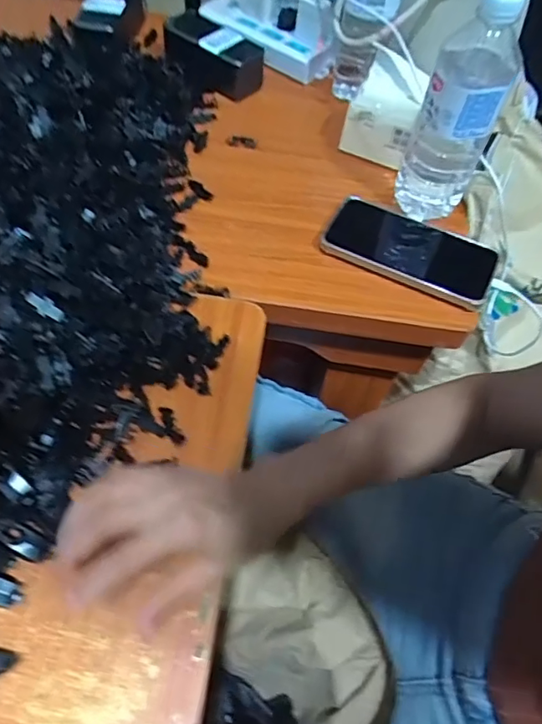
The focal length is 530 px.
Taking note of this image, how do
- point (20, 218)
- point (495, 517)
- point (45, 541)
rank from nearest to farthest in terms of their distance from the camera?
point (45, 541) → point (20, 218) → point (495, 517)

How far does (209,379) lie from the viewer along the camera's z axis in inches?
17.73

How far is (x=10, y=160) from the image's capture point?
493 millimetres

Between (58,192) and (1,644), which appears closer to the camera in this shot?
(1,644)

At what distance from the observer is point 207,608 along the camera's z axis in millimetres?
356

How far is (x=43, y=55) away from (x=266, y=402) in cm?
43.9

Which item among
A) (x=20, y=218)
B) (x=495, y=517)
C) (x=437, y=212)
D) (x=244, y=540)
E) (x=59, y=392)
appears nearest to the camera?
(x=244, y=540)

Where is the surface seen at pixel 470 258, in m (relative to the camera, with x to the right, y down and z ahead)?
(0.210, -0.109, 0.571)

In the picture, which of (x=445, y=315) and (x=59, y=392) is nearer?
(x=59, y=392)

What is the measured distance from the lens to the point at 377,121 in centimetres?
58.9

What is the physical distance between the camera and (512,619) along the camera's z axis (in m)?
0.38

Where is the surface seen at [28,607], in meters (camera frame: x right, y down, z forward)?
(-0.162, 0.164, 0.351)

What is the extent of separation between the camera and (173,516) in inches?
11.92

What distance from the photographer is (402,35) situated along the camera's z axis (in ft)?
1.97

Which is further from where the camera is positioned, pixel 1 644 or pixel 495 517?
pixel 495 517

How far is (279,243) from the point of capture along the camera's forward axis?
548 millimetres

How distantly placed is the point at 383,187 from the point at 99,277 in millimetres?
357

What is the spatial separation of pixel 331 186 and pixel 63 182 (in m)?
0.28

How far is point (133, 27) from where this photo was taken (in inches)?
29.05

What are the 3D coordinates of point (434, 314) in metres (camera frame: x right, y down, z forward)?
(0.156, -0.045, 0.515)

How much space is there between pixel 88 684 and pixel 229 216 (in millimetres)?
432

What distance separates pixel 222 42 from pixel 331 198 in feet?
0.81

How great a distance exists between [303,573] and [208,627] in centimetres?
30.7
